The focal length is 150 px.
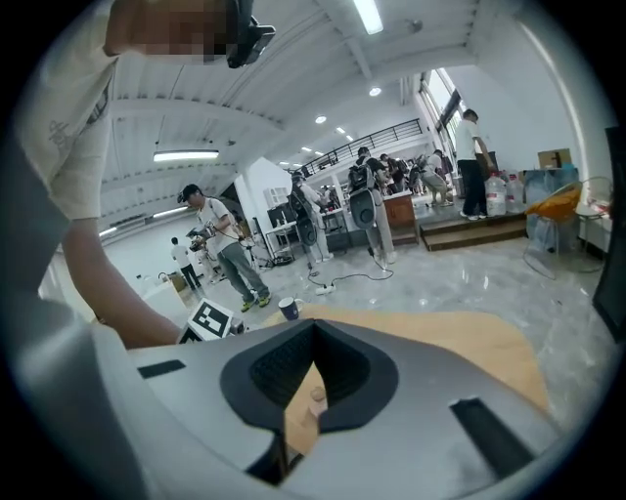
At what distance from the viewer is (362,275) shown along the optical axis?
1.767 metres

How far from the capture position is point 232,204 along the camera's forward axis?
16.724 ft

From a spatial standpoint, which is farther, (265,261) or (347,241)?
(265,261)

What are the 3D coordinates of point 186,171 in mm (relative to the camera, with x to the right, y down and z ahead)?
(-3149, -1726, 2746)

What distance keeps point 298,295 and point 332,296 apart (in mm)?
479

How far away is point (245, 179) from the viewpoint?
4.064 meters

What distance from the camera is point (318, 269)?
2463mm

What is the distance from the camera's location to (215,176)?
3.792m

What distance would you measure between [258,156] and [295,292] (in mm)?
3408

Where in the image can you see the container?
(317,395)

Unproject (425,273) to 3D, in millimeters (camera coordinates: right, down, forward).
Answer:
(1186, 351, 1284)

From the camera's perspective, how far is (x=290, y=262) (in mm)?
3327

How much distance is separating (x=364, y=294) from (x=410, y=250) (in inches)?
42.60

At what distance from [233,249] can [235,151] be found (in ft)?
9.746

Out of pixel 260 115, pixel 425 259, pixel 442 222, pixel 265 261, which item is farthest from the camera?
pixel 265 261

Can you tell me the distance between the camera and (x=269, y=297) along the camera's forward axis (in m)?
1.928

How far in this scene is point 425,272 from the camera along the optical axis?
1.298 metres

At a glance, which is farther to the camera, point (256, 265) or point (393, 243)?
point (256, 265)
